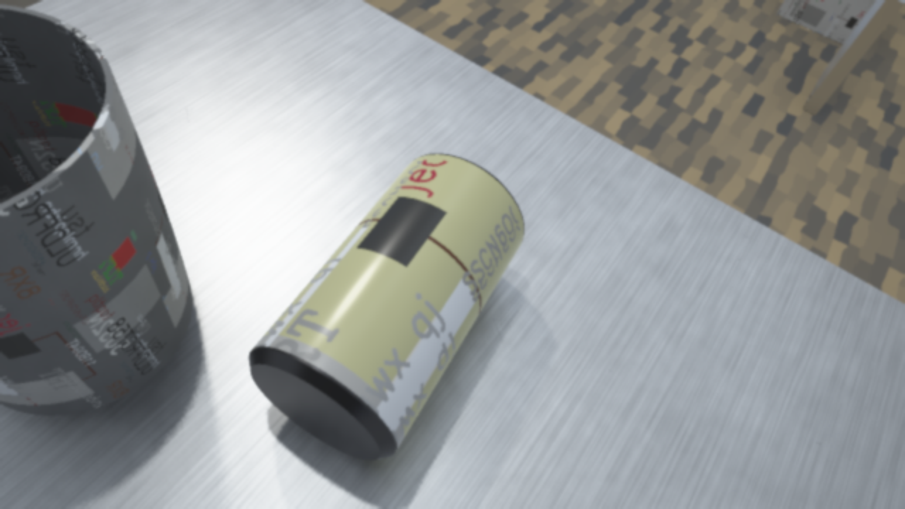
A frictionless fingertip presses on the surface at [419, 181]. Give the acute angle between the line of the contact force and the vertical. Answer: 27°
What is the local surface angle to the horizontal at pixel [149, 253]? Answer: 89°
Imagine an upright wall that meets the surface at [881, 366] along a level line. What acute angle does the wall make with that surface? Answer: 90°
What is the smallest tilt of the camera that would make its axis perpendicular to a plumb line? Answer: 54°
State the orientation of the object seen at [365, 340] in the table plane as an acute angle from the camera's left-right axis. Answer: 62°
